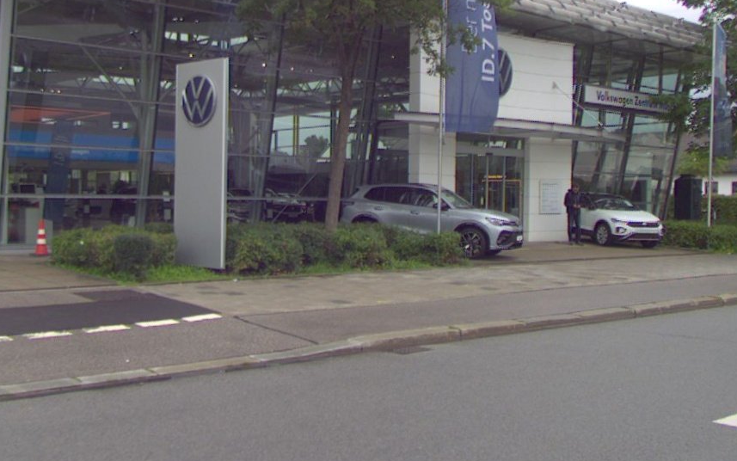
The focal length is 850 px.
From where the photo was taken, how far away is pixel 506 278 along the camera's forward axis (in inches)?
654

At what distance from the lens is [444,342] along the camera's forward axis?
10.1 metres

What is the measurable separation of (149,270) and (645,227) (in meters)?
16.9

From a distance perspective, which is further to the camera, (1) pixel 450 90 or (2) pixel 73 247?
(1) pixel 450 90

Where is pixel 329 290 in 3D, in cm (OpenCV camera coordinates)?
(-64, 91, 1363)

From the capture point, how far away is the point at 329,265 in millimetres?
16619

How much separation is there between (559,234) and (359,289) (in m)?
15.1

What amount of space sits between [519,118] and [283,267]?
10092 millimetres

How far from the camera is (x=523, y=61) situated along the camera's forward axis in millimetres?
26535

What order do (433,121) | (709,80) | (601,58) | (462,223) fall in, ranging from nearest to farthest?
(462,223)
(433,121)
(709,80)
(601,58)

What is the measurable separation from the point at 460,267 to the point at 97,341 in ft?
34.0

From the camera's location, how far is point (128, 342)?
8970 millimetres

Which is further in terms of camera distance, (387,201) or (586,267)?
(387,201)

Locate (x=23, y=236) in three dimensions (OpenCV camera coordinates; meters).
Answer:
(-7.74, 0.16, 18.32)

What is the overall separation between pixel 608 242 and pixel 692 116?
21.1 ft

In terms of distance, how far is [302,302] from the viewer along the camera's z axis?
39.6 ft

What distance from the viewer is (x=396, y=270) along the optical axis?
16933mm

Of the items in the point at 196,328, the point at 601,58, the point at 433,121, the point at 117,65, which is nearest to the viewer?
the point at 196,328

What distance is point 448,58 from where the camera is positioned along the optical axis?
17.6 metres

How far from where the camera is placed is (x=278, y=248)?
51.1 ft

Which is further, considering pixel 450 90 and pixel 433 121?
pixel 433 121

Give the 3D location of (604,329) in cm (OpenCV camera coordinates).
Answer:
(304, 124, 1179)

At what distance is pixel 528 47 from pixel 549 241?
5.69 meters
